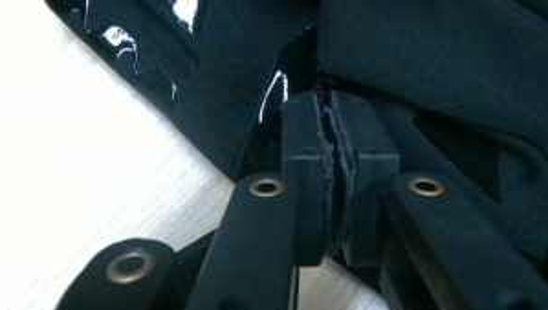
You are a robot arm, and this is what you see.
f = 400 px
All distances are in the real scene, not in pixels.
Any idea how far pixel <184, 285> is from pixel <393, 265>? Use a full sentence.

The segment joining pixel <184, 285> and pixel <393, 265> has a length of 3.9 cm.

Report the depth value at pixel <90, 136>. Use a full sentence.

The z-distance from the camera to pixel <90, 136> is 11.5 cm.

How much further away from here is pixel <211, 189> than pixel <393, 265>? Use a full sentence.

Compared with pixel <393, 265>, pixel <211, 189> is farther from the lens by 3.6 cm.

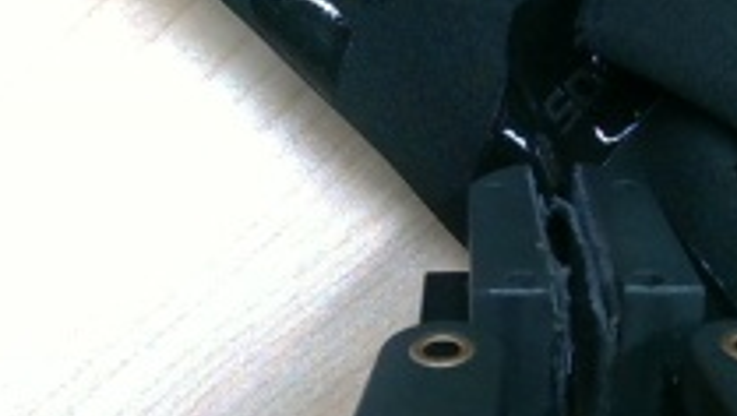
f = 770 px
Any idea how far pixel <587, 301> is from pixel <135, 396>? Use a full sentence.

The segment joining pixel <587, 301> and pixel <135, 396> has a length of 6.3 cm.

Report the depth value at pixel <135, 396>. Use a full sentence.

The z-distance from the camera to pixel <135, 396> is 10.9 cm.

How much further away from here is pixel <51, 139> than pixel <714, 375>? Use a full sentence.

Compared with pixel <714, 375>, pixel <51, 139> is farther from the lens by 5.7 cm.

